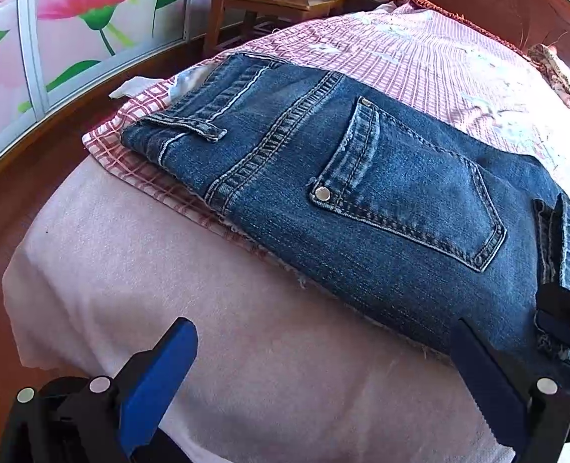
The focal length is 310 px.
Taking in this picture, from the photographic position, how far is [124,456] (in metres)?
0.045

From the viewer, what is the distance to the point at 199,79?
0.762 feet

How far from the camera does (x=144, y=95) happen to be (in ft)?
0.672

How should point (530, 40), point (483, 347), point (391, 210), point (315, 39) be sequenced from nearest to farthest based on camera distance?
1. point (483, 347)
2. point (391, 210)
3. point (315, 39)
4. point (530, 40)

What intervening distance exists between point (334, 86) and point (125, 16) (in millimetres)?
1158

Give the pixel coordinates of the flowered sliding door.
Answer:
(21, 25)

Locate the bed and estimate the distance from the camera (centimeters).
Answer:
(231, 380), 12.0 centimeters

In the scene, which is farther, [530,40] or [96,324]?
[530,40]

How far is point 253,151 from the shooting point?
0.523ft

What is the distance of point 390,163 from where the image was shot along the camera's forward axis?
0.172 m

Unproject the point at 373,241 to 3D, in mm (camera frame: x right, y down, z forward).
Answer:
(42, 5, 143)

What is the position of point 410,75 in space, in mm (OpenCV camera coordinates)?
(170, -221, 367)

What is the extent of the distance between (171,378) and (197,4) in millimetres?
1565

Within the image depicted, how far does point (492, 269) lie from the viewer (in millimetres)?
155

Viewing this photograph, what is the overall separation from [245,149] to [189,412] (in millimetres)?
131

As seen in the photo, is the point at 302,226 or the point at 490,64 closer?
the point at 302,226

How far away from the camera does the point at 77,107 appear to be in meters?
0.868

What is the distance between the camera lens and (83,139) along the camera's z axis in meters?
0.170

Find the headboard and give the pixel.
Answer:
(523, 5)

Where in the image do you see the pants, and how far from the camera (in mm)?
(372, 211), 157 mm

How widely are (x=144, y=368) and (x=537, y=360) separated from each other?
0.201 meters

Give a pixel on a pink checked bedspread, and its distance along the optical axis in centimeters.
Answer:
(421, 50), 52.9 centimeters
